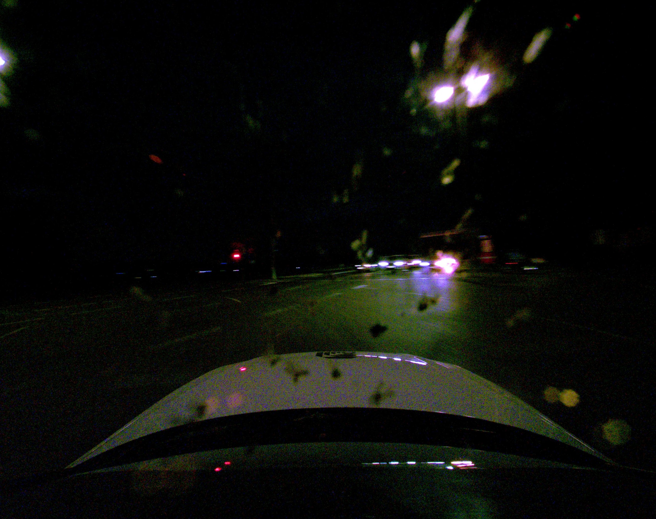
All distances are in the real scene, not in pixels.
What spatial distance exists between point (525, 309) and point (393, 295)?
416 cm

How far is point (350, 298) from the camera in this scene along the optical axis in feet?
30.7

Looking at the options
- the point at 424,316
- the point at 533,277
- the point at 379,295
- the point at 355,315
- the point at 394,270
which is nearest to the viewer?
the point at 424,316

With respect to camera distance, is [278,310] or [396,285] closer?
[278,310]

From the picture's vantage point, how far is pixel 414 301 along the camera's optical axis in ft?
26.8

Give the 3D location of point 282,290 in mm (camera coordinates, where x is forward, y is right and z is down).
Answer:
(12992, -2674, 1713)

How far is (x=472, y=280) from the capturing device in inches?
493

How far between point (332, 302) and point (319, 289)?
4.36m

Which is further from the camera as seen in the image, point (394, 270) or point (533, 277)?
point (394, 270)

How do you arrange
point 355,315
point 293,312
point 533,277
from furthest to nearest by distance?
point 533,277 > point 293,312 > point 355,315

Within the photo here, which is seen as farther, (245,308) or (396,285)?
(396,285)

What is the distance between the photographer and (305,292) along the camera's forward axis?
12097 mm

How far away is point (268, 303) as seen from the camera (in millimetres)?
9350

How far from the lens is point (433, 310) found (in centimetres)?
674

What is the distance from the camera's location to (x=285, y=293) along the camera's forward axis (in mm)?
12027

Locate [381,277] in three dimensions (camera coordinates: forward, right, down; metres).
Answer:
(17.79, 3.51, 1.41)

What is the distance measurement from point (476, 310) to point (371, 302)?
306cm

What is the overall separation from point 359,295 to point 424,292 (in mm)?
2634

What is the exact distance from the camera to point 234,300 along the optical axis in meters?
10.2

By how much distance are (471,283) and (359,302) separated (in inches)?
259

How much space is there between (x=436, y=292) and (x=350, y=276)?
1056 cm

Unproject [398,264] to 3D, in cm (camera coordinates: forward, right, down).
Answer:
(2310, 620, 63)

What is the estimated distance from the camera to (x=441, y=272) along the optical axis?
20024 millimetres
